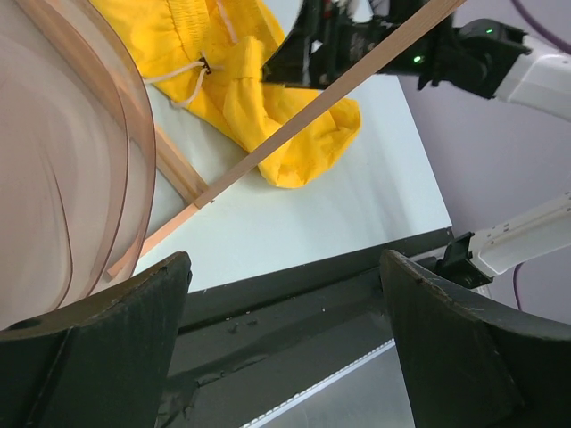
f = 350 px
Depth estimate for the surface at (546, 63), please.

~0.347 m

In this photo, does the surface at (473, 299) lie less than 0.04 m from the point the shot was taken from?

No

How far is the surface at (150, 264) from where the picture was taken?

~0.387 m

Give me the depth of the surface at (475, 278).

~0.564 m

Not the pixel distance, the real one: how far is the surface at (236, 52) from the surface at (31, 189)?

~0.284 m

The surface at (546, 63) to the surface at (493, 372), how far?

~0.399 m

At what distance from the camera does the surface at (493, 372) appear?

~0.069 m

